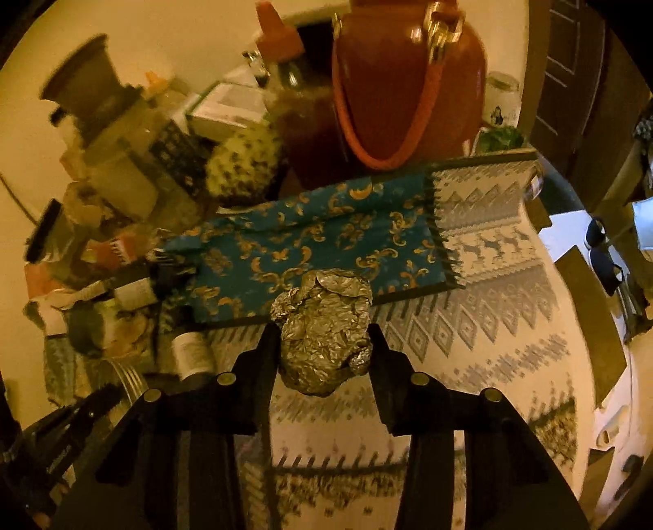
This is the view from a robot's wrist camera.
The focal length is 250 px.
Input: Tell me how far it is between pixel (509, 303) and pixel (254, 106). Measure in centimeters.
Output: 33.8 cm.
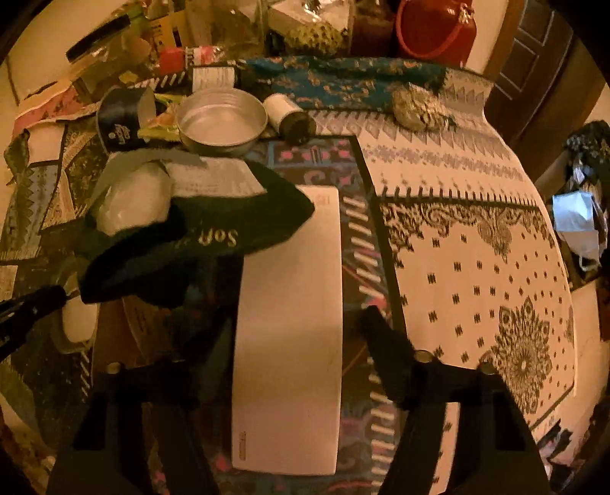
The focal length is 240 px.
Input: Tell me how far it is between pixel (146, 142) and pixel (187, 89). Measure in centimeters.
Output: 7.0 cm.
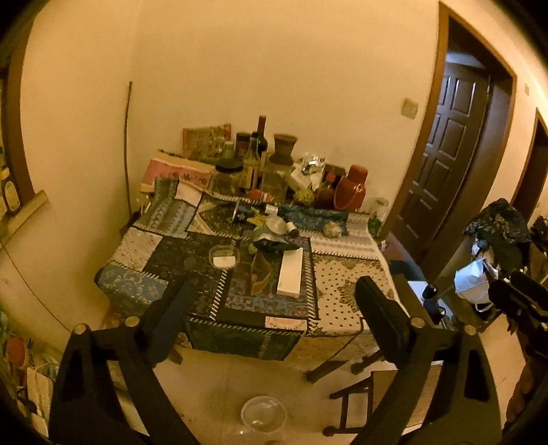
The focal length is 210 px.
Input: Tell me how far it is between pixel (286, 326) and pixel (104, 204). Measure in centimeters.
Output: 102.5 cm.
